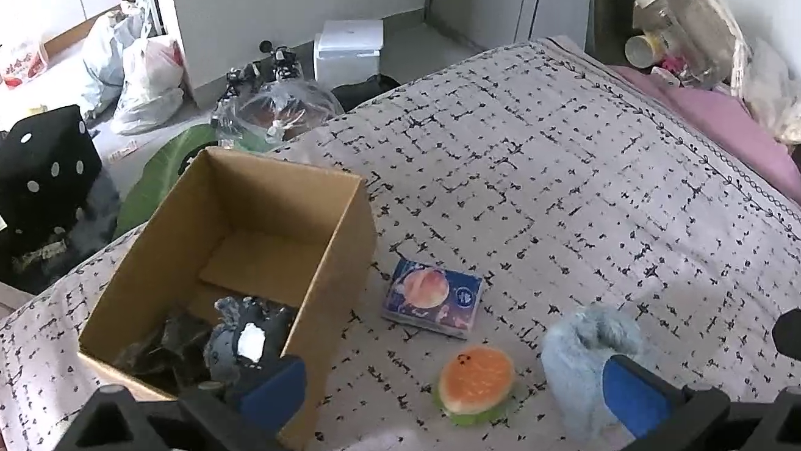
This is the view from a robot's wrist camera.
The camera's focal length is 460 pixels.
[request] If the blue plush toy were knocked straight sideways toward the closer of the photo's left and right edges, which edge would it head for, right or left?
A. right
B. left
[reply] A. right
[request] If this photo were cropped to just its right half, would most of the blue plush toy survive the crop?
A. no
B. yes
[reply] B. yes
